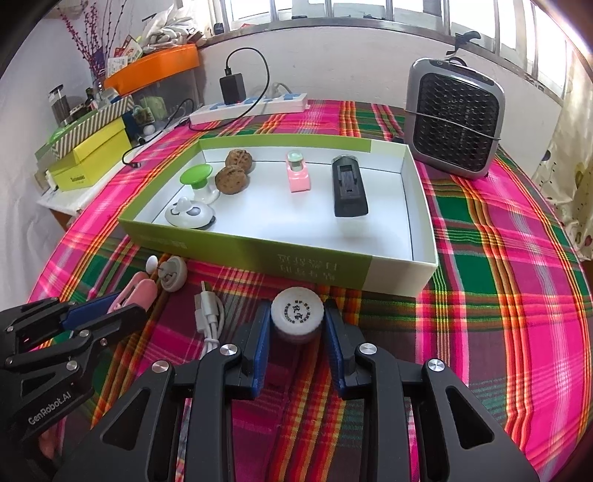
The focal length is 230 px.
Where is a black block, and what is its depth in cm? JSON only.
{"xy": [348, 187], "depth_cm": 17.0}
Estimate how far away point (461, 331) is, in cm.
10.8
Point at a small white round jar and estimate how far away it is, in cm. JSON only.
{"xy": [297, 316], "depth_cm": 10.7}
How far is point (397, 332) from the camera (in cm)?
11.7
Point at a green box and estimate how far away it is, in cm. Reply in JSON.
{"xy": [259, 252], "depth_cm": 13.0}
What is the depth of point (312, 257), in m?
0.120
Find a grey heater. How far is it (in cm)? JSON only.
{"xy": [454, 110], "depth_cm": 15.9}
